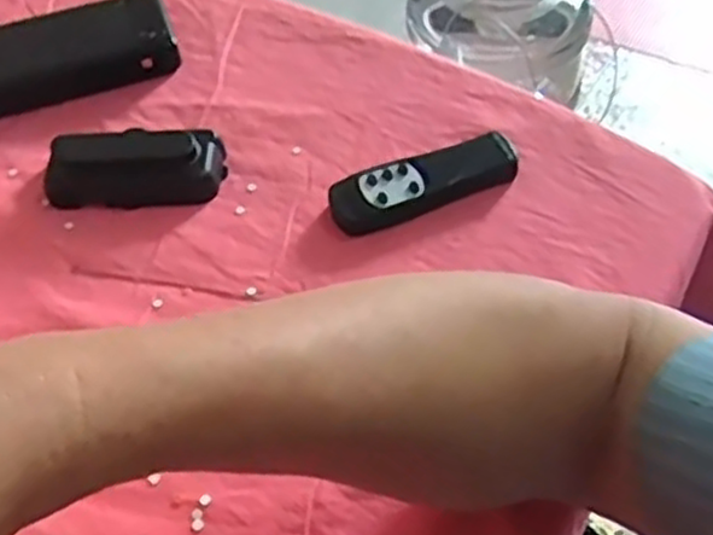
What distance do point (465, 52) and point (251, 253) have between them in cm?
80.6

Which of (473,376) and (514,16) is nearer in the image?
(473,376)

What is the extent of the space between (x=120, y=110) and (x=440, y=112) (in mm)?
215

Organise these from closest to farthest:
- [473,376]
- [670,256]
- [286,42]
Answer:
1. [473,376]
2. [670,256]
3. [286,42]

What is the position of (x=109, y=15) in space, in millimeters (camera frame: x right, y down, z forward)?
(-173, -177, 620)

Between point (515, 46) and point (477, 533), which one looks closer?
point (477, 533)

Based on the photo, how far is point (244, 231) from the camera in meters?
0.52

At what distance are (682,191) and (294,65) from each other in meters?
0.27

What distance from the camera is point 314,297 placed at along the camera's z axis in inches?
12.28

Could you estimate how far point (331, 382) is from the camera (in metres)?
0.28

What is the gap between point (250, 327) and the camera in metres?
0.28

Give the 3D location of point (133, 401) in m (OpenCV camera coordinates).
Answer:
(-0.061, 0.037, 0.242)

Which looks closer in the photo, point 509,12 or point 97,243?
point 97,243

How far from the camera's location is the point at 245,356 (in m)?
0.27

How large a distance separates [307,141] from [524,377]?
0.948 feet

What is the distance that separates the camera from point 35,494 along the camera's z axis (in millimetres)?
225

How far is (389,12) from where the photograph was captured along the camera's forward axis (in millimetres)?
1511

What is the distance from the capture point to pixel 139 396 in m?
0.24

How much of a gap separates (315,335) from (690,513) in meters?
0.15

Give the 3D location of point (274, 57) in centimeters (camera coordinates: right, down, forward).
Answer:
(-5.8, -14.7, 62.0)

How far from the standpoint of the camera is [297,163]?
554 millimetres

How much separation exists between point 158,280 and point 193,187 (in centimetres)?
6.9

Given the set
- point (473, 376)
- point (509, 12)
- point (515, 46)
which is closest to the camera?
point (473, 376)
